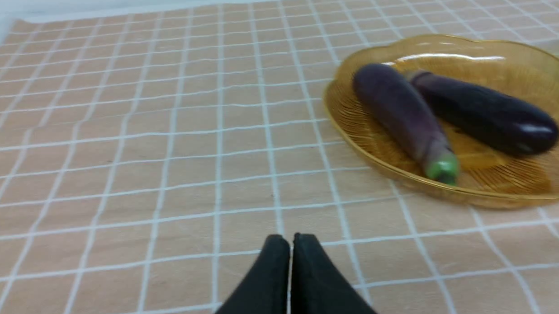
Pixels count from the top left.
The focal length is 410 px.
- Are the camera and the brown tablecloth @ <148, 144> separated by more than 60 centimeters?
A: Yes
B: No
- B
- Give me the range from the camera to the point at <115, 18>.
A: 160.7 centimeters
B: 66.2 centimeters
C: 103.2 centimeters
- B
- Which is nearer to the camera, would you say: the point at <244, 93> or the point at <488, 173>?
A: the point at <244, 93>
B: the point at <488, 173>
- B
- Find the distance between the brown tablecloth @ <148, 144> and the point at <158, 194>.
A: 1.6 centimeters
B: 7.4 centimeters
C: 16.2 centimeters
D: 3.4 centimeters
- B
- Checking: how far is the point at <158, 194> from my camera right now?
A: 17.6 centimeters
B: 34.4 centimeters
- B
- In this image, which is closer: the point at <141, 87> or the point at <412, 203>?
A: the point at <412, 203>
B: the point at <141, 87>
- A
